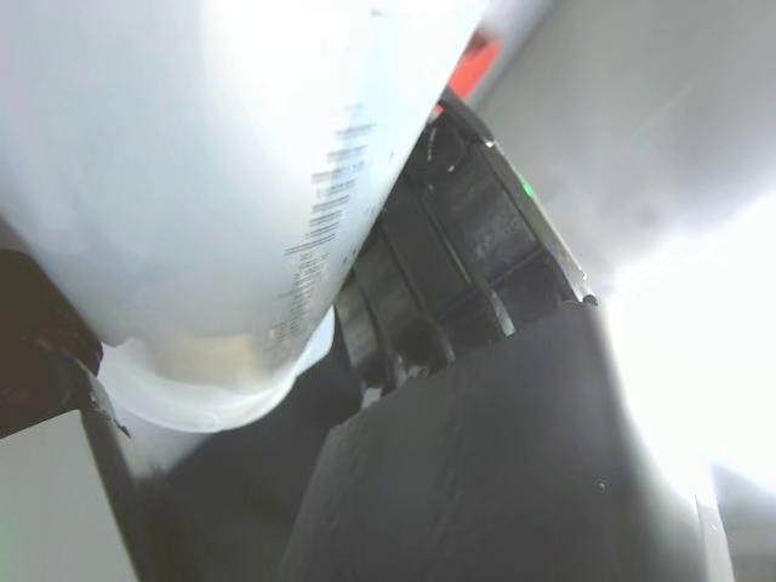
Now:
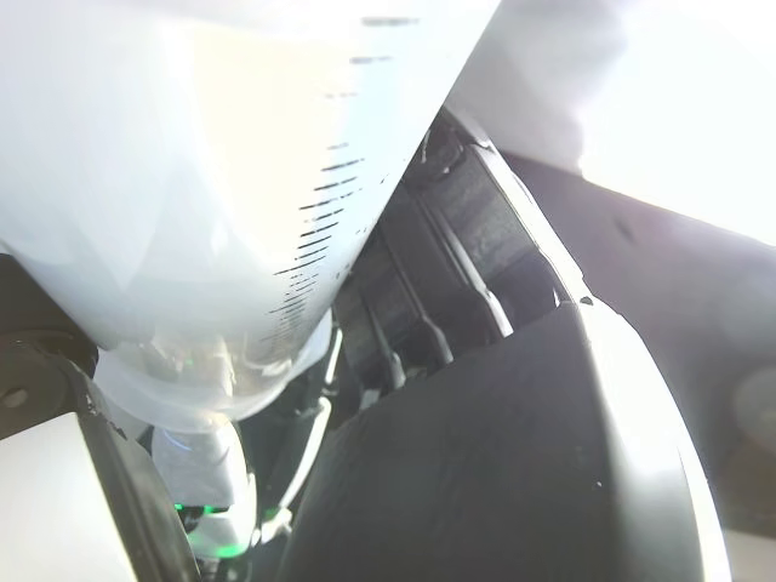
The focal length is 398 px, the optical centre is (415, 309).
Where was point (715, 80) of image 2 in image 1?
[676, 324]
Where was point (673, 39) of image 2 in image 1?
[653, 292]
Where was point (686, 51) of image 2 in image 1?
[660, 302]
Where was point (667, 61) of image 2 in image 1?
[646, 304]
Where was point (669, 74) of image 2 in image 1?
[646, 313]
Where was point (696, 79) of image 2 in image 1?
[664, 320]
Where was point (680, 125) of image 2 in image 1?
[648, 347]
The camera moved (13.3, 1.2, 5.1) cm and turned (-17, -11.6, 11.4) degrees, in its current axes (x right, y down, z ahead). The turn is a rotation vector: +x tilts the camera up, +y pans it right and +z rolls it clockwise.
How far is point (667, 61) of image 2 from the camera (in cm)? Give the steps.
In image 1: (646, 304)
Lens distortion: small
With the camera's turn undone = (646, 304) rotated by (17, 11.6, -11.4) degrees = (773, 103)
Shift in x = 773 − 667 = 106 px
Pixels from centre = 773 − 415 = 358 px
Depth = (focal length × move right − pixels from centre × move ahead) ÷ shift = (398 × 13.3 − 358 × 5.1) ÷ 106 = (5293.4 − 1825.8) ÷ 106 = 3467.6 ÷ 106 = 32.7 cm
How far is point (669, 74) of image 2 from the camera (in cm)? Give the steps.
In image 1: (646, 313)
Lens distortion: small
With the camera's turn undone = (646, 313) rotated by (17, 11.6, -11.4) degrees = (773, 115)
Shift in x = 773 − 669 = 104 px
Pixels from centre = 773 − 415 = 358 px
Depth = (focal length × move right − pixels from centre × move ahead) ÷ shift = (398 × 13.3 − 358 × 5.1) ÷ 104 = (5293.4 − 1825.8) ÷ 104 = 3467.6 ÷ 104 = 33.3 cm
